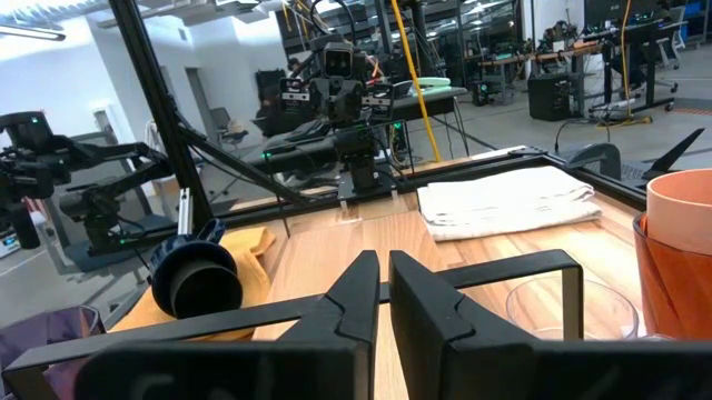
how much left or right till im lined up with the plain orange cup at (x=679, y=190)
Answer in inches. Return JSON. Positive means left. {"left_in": -8.4}
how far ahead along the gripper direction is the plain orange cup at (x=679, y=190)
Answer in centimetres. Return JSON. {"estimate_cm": 13.6}
